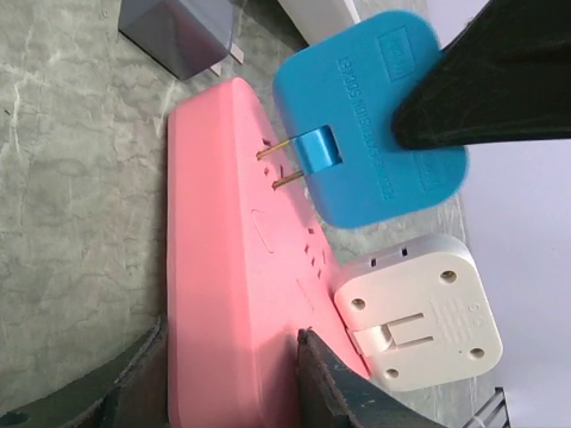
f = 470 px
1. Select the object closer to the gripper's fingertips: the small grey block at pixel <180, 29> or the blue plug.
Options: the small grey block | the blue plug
the blue plug
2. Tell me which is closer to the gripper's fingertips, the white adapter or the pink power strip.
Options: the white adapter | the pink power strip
the pink power strip
